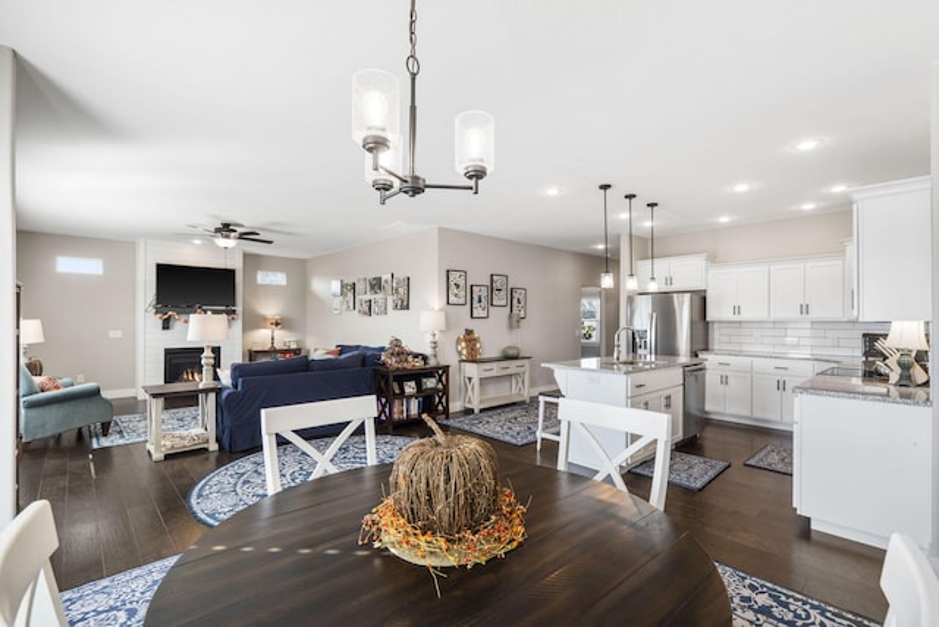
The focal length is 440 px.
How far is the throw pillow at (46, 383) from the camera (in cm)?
480.5
